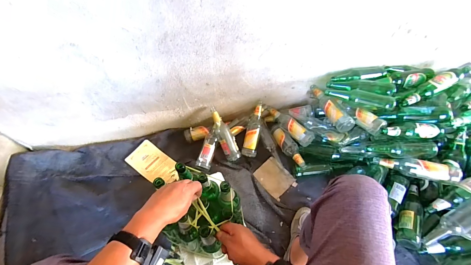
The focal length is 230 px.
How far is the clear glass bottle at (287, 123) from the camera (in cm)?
106.9
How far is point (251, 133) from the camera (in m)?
1.030
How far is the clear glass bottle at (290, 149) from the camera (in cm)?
105.1
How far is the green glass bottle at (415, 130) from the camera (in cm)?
86.4
